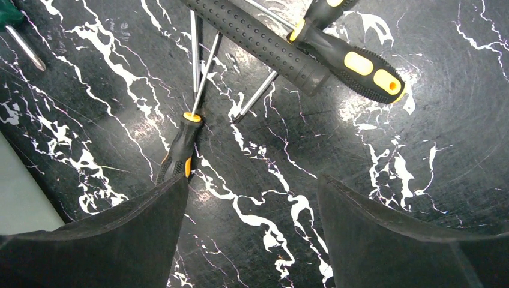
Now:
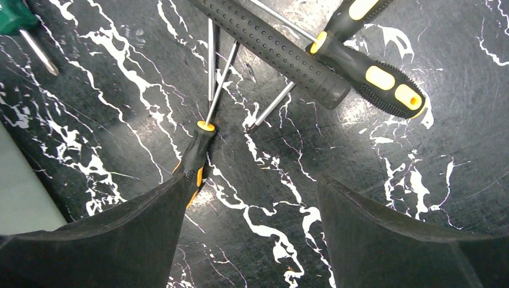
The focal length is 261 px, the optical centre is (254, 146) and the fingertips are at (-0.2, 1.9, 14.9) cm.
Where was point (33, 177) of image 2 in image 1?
[25, 173]
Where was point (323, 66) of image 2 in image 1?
[303, 53]
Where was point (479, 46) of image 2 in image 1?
[456, 30]
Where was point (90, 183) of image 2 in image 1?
[82, 177]
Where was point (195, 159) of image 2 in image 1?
[182, 150]
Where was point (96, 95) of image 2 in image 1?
[84, 89]
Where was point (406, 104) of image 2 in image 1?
[385, 89]
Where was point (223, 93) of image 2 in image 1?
[208, 84]
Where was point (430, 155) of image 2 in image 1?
[412, 140]
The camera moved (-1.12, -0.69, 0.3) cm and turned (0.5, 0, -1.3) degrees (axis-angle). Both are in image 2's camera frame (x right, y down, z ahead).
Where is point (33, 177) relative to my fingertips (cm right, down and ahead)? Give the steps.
In image 1: (25, 173)
Lens distortion: small
Without the rotation = (25, 173) rotated by (-0.5, 0, 1.3) degrees = (24, 170)
Parallax in x = 24 − 33 = -9 px, too small to triangulate
Depth by eye ≈ 25.3 cm
Right of the camera ≈ -21.8 cm
Down from the camera ≈ 3.0 cm
Offset = (right, down, depth) − fingertips = (-21.8, 3.0, 25.3) − (-0.2, 1.9, 14.9) = (-21.6, 1.1, 10.4) cm
Is that point where the fingertips would close? no
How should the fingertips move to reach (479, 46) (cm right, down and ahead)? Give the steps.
In image 1: (456, 30)
Lens distortion: small
Without the rotation = (456, 30) rotated by (-0.5, 0, 1.3) degrees = (458, 37)
Parallax in x = 458 − 479 = -21 px
Pixels from centre = 458 − 254 = 204 px
Depth = (focal length × move right − pixels from centre × move ahead) / parallax = (261 × (-1.12) − 204 × 0.3) / (-21) = (-292.32 − 61.2) / (-21) = -353.52 / (-21) = 16.8 cm
Right of the camera = (x − centre x) × depth / focal length = (479 − 254) × 16.8 / 261 = 14.5 cm
Down from the camera = (y − centre y) × depth / focal length = (46 − 146) × 16.8 / 261 = -6.4 cm
Offset = (right, down, depth) − fingertips = (14.5, -6.4, 16.8) − (-0.2, 1.9, 14.9) = (14.7, -8.3, 1.9) cm
Is that point where the fingertips would close? no
